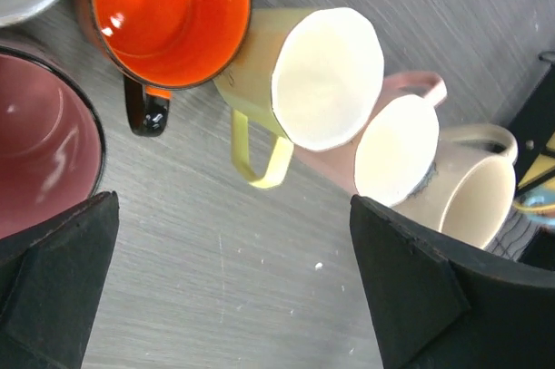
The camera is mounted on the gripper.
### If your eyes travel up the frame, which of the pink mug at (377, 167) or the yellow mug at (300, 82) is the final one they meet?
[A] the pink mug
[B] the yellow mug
B

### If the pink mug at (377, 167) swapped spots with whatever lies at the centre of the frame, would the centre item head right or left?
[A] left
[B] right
B

